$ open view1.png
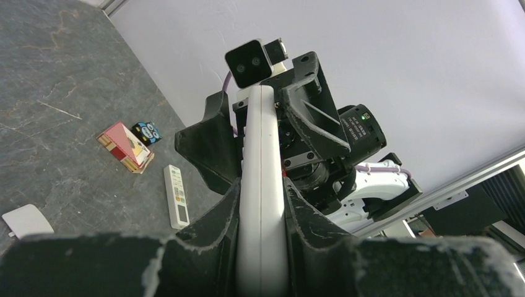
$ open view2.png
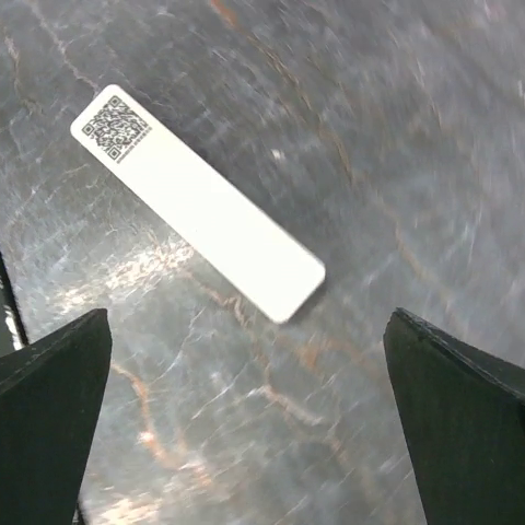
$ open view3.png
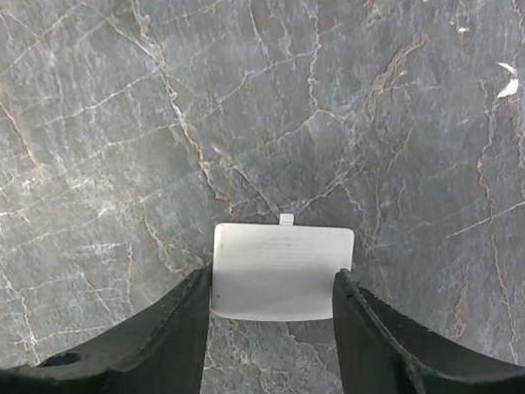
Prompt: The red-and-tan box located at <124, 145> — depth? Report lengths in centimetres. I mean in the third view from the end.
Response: Around 51.1 centimetres.

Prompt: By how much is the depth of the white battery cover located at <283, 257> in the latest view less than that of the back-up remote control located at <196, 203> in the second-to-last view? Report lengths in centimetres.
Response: 7.9 centimetres.

